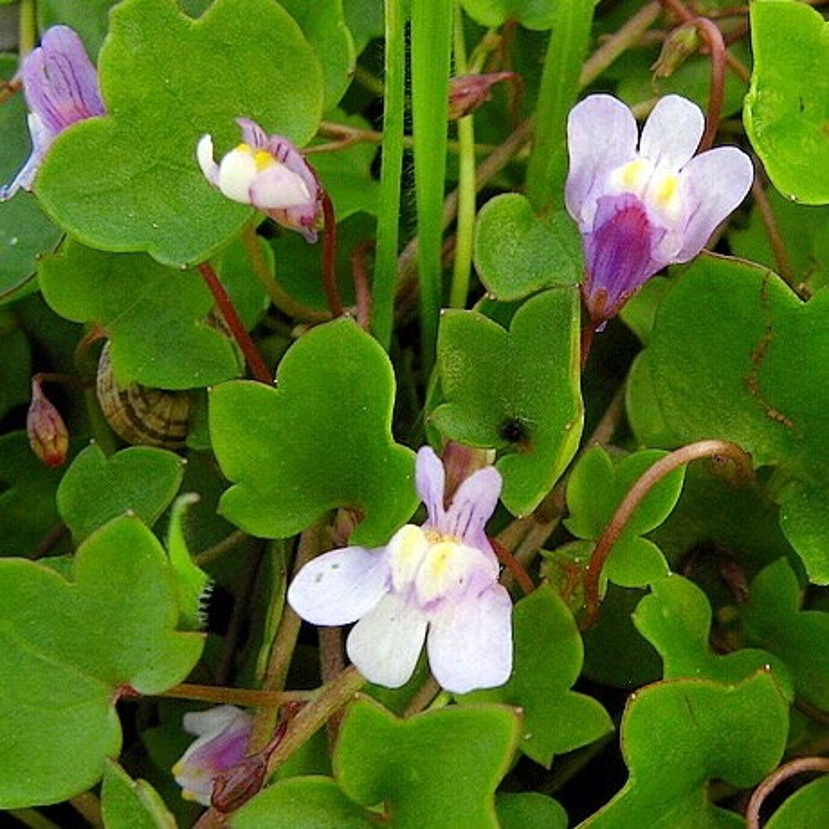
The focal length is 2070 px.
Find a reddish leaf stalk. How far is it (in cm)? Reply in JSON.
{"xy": [640, 494], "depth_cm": 11.2}
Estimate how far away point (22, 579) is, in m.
0.110
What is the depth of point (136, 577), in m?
0.109
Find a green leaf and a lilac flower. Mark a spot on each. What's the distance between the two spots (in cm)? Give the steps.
Green leaf: at (314, 440), depth ≈ 11.5 cm
Lilac flower: at (420, 592), depth ≈ 10.6 cm
Gap across the image ≈ 1.0 cm
Depth gap = 11.5 − 10.6 = 0.9 cm
Straight-line distance = √(gap across the image² + depth gap²) = √(1.0² + 0.9²) = 1.3 cm
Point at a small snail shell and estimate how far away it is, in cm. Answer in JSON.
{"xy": [143, 409], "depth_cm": 12.9}
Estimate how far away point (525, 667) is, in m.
0.115
